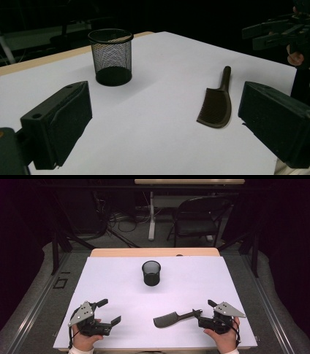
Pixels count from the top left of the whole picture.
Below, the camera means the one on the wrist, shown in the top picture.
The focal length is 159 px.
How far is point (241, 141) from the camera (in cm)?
24.4
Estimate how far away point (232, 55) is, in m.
0.541
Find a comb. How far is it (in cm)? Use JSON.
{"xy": [216, 106], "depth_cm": 30.0}
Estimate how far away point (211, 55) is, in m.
0.525
